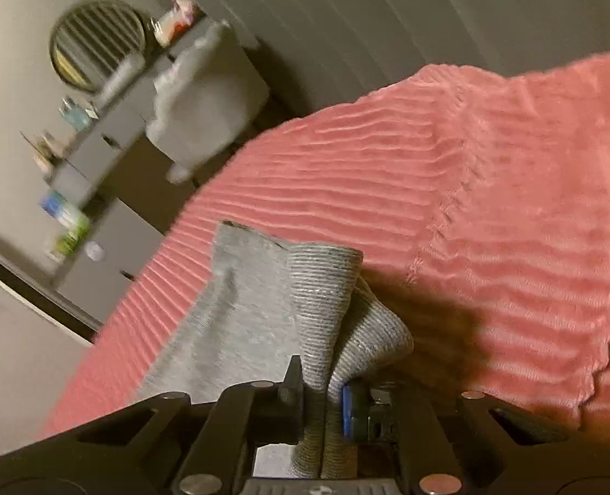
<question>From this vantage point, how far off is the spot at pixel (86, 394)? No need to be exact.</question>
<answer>45 centimetres</answer>
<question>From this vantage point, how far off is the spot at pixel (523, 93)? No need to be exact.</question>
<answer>26 centimetres</answer>
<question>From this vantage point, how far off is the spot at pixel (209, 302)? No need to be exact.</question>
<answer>33 centimetres</answer>
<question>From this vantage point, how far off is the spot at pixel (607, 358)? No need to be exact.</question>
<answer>13 centimetres</answer>
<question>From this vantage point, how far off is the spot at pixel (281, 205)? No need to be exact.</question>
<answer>37 centimetres</answer>
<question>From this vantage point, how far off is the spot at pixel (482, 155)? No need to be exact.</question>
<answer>25 centimetres</answer>
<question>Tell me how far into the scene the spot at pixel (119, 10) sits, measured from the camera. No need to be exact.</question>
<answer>163 centimetres</answer>
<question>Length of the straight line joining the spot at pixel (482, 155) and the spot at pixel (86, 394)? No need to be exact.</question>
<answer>52 centimetres</answer>
